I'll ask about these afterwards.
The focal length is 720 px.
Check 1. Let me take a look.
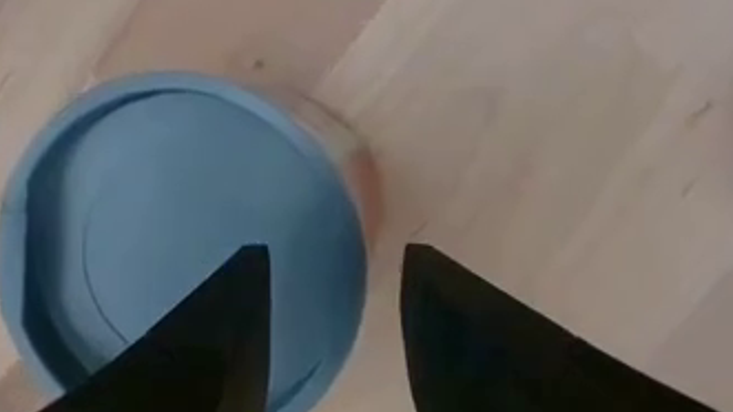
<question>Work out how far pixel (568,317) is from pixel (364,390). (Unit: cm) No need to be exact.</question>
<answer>Close to 5 centimetres.</answer>
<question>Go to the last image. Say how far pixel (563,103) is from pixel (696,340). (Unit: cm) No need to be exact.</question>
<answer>I get 6 centimetres.</answer>
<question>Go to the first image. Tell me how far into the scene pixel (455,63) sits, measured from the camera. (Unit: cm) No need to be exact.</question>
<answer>Roughly 16 centimetres.</answer>
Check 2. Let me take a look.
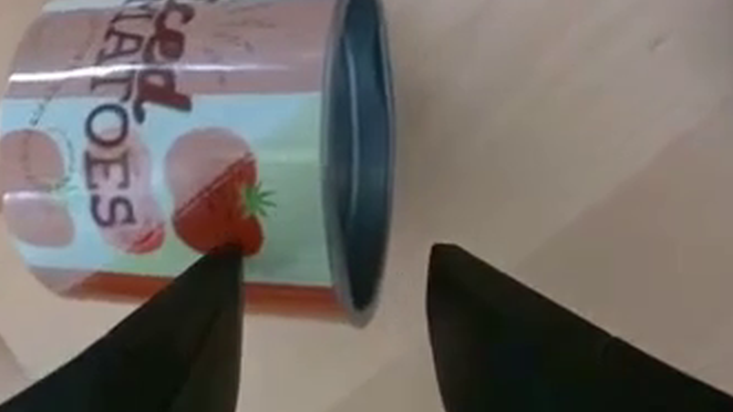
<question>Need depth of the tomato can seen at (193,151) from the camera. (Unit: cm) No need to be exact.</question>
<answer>Maybe 11 centimetres.</answer>
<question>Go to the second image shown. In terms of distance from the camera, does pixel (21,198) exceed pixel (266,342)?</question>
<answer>no</answer>
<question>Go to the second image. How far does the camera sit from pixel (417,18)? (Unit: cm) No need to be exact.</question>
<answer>16 centimetres, roughly.</answer>
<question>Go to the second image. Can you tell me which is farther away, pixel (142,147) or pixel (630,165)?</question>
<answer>I'd go with pixel (630,165).</answer>
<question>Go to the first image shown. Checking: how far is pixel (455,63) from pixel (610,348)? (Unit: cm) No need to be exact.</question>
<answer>Straight line: 7 centimetres.</answer>
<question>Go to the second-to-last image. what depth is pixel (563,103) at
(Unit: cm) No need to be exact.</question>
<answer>Roughly 16 centimetres from the viewpoint.</answer>
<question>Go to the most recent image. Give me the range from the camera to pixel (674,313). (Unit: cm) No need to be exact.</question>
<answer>Looks like 16 centimetres.</answer>
